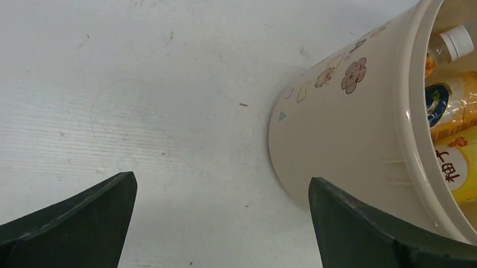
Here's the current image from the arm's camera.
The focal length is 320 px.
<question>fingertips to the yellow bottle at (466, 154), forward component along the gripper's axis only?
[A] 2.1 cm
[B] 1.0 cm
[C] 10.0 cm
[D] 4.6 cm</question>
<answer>C</answer>
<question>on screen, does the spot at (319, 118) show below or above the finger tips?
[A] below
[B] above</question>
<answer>B</answer>
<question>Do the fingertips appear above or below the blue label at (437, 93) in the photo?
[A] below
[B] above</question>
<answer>A</answer>
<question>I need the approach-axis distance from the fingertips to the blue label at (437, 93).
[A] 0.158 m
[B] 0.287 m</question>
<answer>A</answer>
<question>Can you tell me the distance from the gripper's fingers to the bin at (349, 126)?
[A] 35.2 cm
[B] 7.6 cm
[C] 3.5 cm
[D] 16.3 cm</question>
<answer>D</answer>
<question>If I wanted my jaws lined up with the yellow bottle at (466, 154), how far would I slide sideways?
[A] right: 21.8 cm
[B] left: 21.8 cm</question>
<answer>A</answer>
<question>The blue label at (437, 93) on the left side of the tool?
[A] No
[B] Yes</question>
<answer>A</answer>
